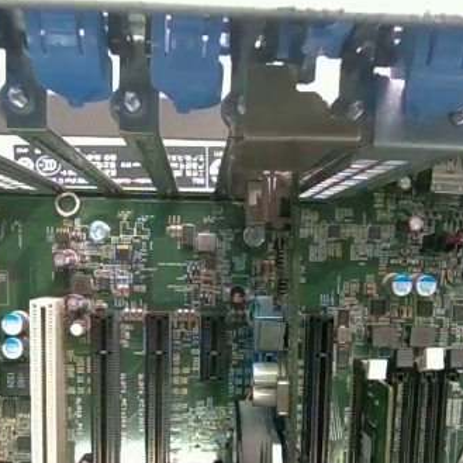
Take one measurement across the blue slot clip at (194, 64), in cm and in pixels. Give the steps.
Actual size ≈ 1.1 cm
Edge pixels: (151, 64), (221, 64)
Apparent size = 221 - 151 = 70 px
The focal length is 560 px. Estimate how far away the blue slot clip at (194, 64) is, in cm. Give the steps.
Depth = focal length * actual size / apparent size = 560 * 1.1 / 70 = 8.8 cm
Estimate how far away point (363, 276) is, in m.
0.215
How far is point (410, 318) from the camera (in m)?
0.217
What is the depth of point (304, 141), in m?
0.107
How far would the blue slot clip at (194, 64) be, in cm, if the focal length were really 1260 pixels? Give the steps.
Depth = focal length * actual size / apparent size = 1260 * 1.1 / 70 = 19.8 cm
